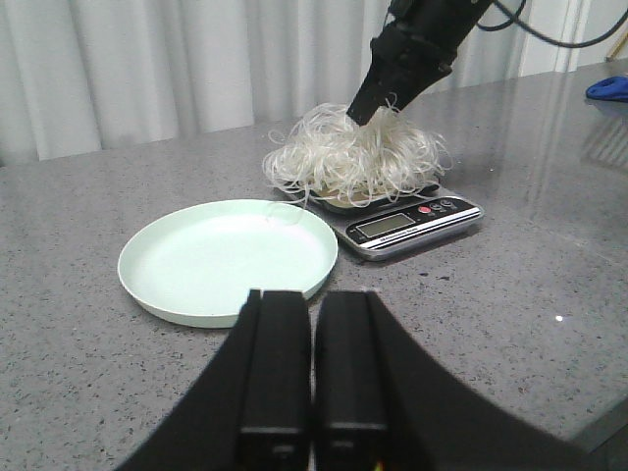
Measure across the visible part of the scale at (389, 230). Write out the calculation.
Actual size ≈ 14.4 cm
Edges: (335, 230), (481, 216)
Apparent size = sqrt((481 - 335)^2 + (230 - 216)^2) = 147 px
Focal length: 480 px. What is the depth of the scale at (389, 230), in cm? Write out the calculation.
Depth = focal length * actual size / apparent size = 480 * 14.4 / 147 = 47.0 cm
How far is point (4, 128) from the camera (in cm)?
65.3
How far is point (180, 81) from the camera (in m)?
0.752
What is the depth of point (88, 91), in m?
0.674
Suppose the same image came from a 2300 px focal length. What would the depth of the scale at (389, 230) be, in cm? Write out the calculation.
Depth = focal length * actual size / apparent size = 2300 * 14.4 / 147 = 225.3 cm
